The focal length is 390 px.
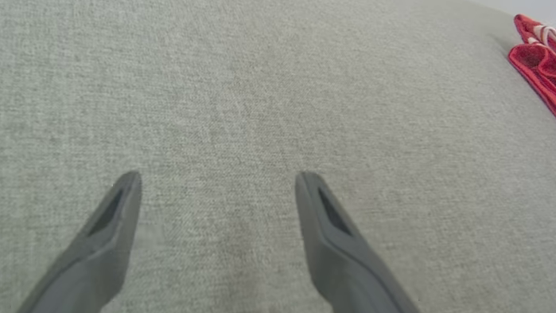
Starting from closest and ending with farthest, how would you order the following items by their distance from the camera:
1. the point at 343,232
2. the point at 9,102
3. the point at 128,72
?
the point at 343,232 → the point at 9,102 → the point at 128,72

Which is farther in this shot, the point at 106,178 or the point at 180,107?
the point at 180,107

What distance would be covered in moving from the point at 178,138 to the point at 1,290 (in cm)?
7.0

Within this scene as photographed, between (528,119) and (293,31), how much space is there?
18.2cm

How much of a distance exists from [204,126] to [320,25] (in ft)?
0.42

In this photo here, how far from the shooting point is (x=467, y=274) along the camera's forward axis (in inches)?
6.49

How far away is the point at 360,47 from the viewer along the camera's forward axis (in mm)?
244

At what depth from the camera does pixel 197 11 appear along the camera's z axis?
0.19 m

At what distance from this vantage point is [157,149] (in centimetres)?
12.6

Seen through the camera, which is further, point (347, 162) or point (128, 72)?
point (347, 162)

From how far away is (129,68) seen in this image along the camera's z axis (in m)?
0.14

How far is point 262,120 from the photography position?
0.522 ft

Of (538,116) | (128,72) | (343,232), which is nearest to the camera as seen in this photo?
(343,232)

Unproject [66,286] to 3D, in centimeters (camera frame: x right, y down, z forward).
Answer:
(-3.7, 2.3, 6.4)

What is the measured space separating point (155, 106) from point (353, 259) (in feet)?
0.30

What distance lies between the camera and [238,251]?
0.12 meters

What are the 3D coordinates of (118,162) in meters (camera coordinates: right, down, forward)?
(-0.050, 0.002, 0.116)

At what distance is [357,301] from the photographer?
7.0cm

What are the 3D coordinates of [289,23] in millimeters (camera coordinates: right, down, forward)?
(6, -77, 225)

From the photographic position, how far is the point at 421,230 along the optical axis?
166 millimetres

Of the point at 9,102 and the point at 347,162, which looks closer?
the point at 9,102

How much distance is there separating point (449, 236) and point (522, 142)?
0.418 ft

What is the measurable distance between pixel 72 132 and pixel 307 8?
0.602 feet
